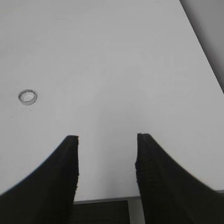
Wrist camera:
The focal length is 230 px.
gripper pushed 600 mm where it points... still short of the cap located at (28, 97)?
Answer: no
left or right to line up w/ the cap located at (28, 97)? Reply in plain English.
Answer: I'm going with left.
